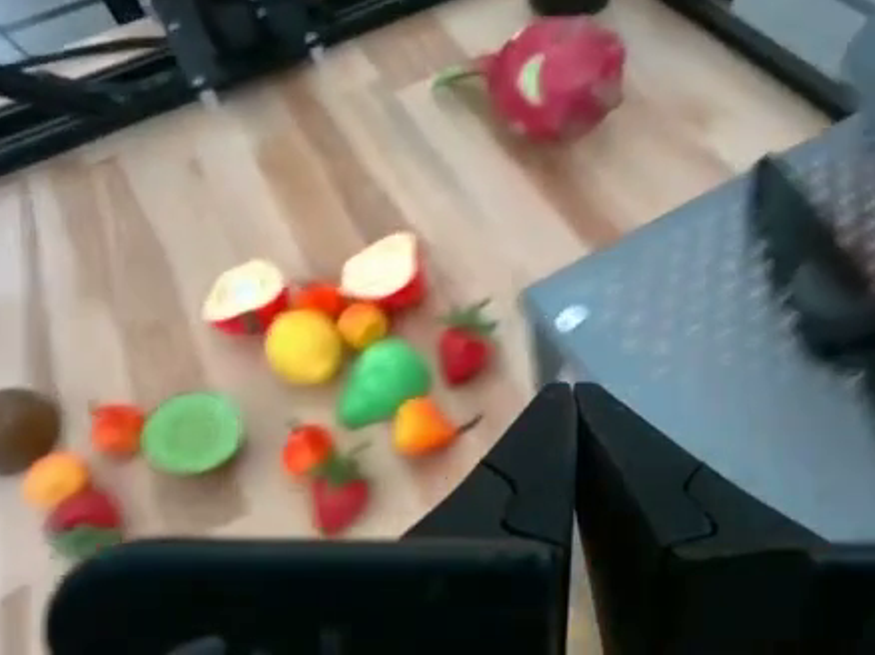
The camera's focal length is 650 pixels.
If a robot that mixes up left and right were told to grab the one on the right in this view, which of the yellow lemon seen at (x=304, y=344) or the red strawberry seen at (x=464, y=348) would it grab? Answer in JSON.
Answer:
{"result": "the yellow lemon"}
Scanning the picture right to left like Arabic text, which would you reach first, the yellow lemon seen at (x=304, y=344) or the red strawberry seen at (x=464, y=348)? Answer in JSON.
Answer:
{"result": "the red strawberry"}
